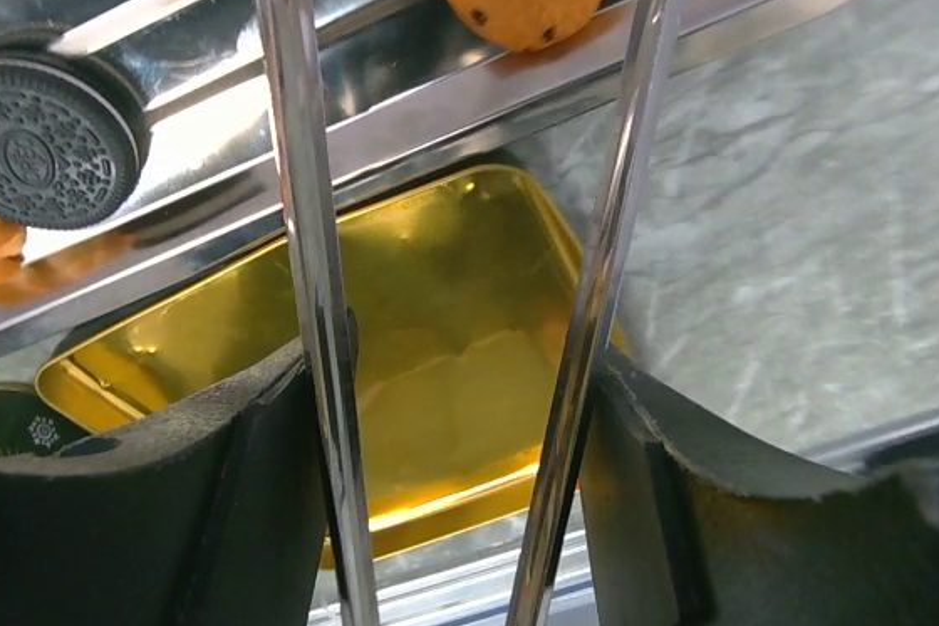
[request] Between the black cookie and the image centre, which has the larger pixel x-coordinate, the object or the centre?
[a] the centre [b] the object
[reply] [a]
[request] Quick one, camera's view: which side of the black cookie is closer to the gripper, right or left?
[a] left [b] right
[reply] [b]
